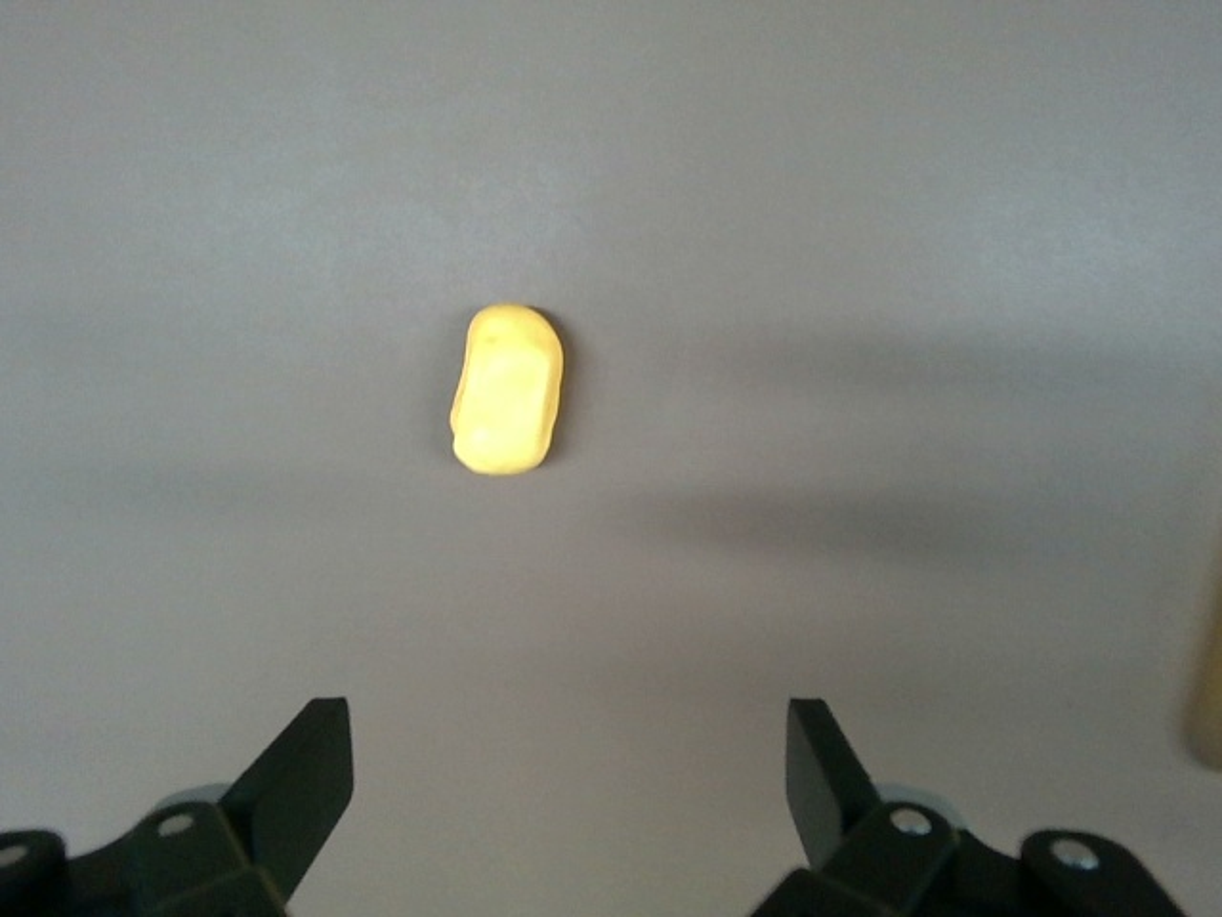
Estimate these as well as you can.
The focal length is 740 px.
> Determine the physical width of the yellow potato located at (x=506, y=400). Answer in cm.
5.1
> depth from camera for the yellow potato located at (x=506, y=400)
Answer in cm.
38.1
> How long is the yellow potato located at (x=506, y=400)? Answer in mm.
89
